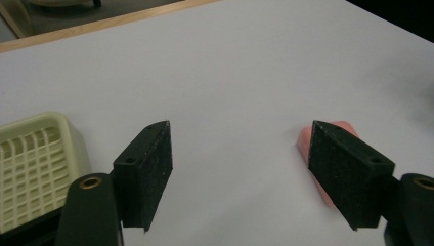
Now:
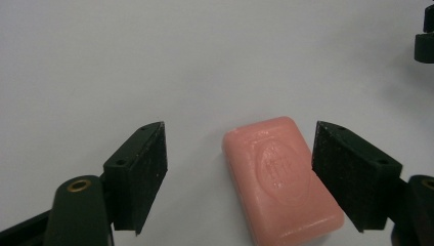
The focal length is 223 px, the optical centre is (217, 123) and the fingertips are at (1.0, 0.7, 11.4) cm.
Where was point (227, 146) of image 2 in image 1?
[306, 135]
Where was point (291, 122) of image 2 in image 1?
[349, 125]
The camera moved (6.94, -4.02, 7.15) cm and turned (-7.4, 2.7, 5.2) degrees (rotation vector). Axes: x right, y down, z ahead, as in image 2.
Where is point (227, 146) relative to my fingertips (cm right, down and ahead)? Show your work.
Match in image 1: (306, 135)
Lens distortion: small
Without the rotation = (306, 135) rotated by (7.4, -2.7, -5.2) degrees = (294, 99)
Disparity in x = 294 − 227 = 67 px
Pixels from centre = 294 − 217 = 77 px
Depth = (focal length × move right − pixels from centre × move ahead) / disparity = (223 × 6.94 − 77 × 7.15) / 67 = (1547.62 − 550.55) / 67 = 997.07 / 67 = 14.9 cm
Right of the camera = (x − centre x) × depth / focal length = (227 − 217) × 14.9 / 223 = 0.7 cm
Down from the camera = (y − centre y) × depth / focal length = (146 − 123) × 14.9 / 223 = 1.5 cm
Offset = (right, down, depth) − fingertips = (0.7, 1.5, 14.9) − (1.0, 0.7, 11.4) = (-0.3, 0.8, 3.5) cm
If I closed now, would that point be between the fingertips? no
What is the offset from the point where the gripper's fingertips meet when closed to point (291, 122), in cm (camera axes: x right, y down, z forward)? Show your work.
Match in image 1: (349, 125)
Lens distortion: small
Without the rotation = (349, 125) rotated by (7.4, -2.7, -5.2) degrees = (335, 85)
Disparity in x = 335 − 291 = 44 px
Pixels from centre = 335 − 217 = 118 px
Depth = (focal length × move right − pixels from centre × move ahead) / disparity = (223 × 6.94 − 118 × 7.15) / 44 = (1547.62 − 843.7) / 44 = 703.92 / 44 = 16.0 cm
Right of the camera = (x − centre x) × depth / focal length = (291 − 217) × 16.0 / 223 = 5.3 cm
Down from the camera = (y − centre y) × depth / focal length = (122 − 123) × 16.0 / 223 = -0.1 cm
Offset = (right, down, depth) − fingertips = (5.3, -0.1, 16.0) − (1.0, 0.7, 11.4) = (4.3, -0.8, 4.6) cm
If I closed now, would that point be between the fingertips? no
